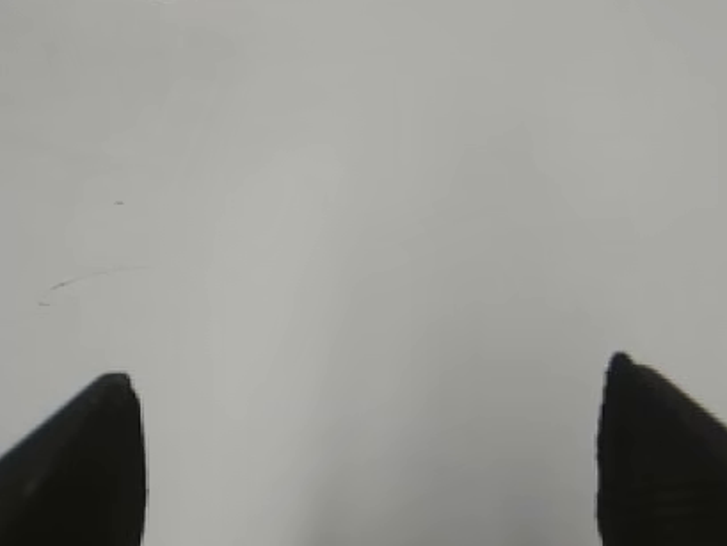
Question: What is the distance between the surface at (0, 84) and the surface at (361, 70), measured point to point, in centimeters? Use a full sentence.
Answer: Taking depth into account, the surface at (0, 84) and the surface at (361, 70) are 16.7 cm apart.

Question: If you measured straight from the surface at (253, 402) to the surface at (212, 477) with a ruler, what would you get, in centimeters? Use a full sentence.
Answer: A straight line from the surface at (253, 402) to the surface at (212, 477) would be 3.1 cm long.

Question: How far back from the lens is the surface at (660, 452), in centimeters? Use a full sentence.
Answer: Measured from the camera, the surface at (660, 452) is 9.9 cm away.

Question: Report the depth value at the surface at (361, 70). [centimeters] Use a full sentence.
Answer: The surface at (361, 70) is at a depth of 42.1 cm.

